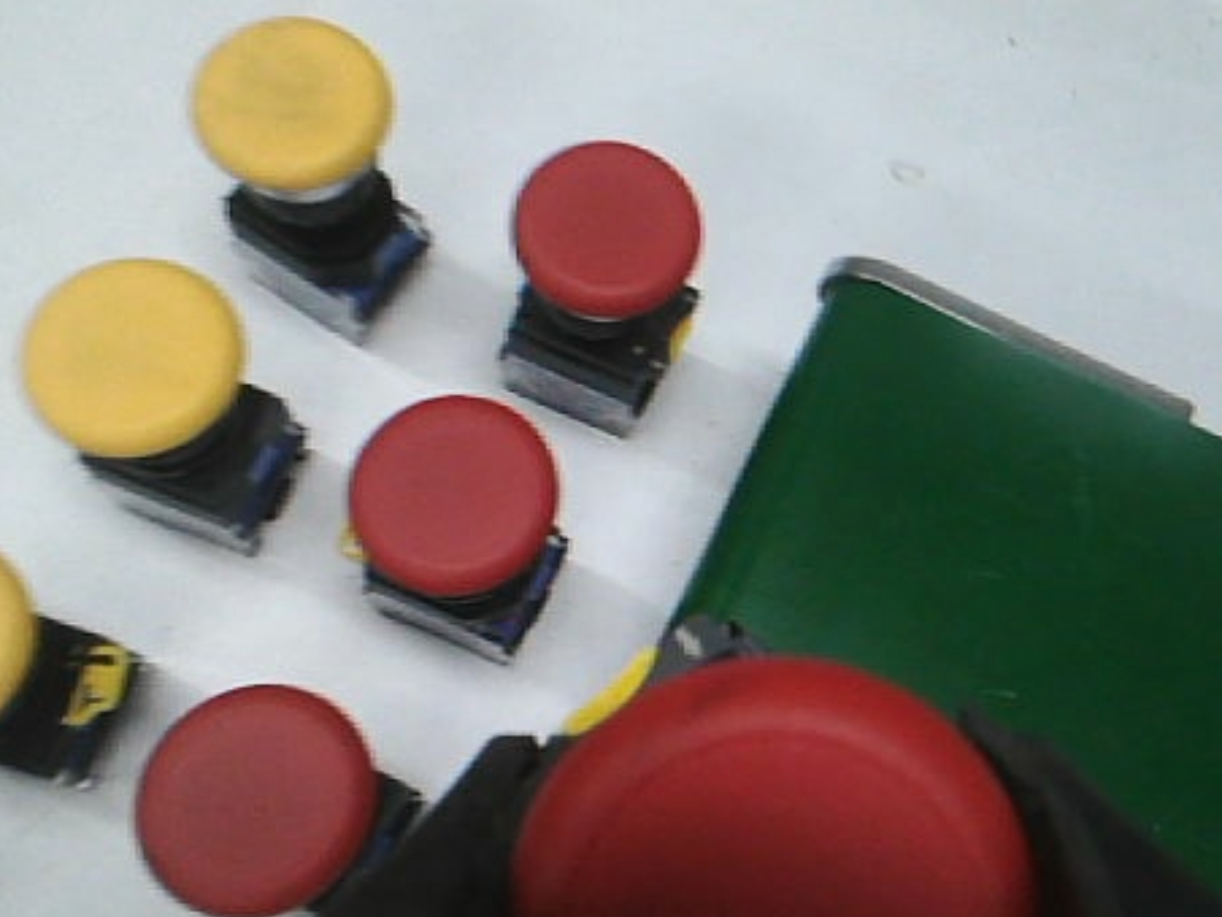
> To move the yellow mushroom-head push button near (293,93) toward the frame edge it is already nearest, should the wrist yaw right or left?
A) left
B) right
B
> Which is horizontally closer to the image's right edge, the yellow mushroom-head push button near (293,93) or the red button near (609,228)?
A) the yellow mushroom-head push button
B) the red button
B
